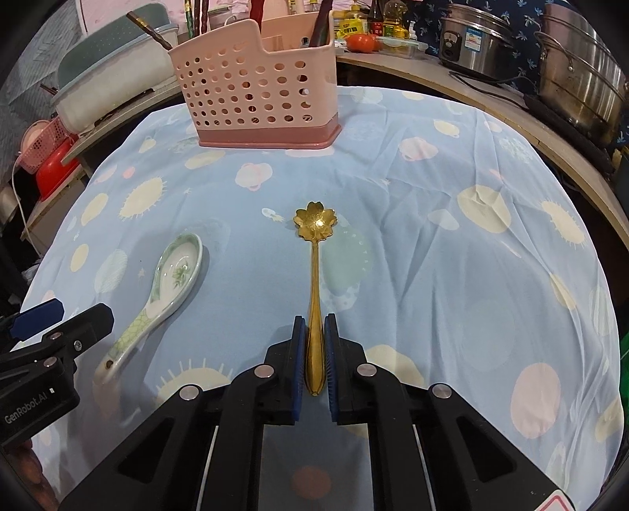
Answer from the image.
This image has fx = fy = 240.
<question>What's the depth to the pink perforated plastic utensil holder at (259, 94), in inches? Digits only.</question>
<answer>7.4</answer>
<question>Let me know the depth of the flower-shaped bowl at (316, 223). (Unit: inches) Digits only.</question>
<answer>6.4</answer>
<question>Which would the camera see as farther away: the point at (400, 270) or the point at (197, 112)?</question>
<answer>point at (197, 112)</answer>
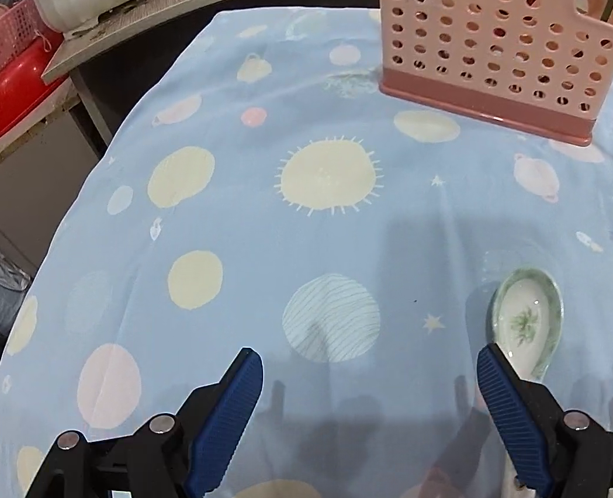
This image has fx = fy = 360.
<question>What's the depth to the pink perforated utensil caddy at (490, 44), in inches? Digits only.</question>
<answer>7.6</answer>
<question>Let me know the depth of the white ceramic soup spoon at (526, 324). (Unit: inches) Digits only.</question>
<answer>5.7</answer>
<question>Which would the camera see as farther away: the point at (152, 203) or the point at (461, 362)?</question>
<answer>point at (152, 203)</answer>
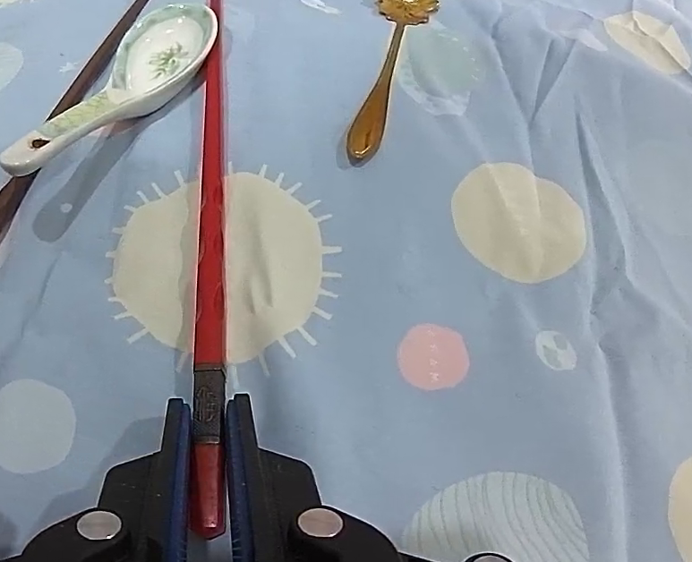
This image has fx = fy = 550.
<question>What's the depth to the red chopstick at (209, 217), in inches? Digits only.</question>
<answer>6.1</answer>
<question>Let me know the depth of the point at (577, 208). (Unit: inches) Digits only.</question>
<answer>6.9</answer>
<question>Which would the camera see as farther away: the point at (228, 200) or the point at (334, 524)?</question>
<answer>point at (228, 200)</answer>
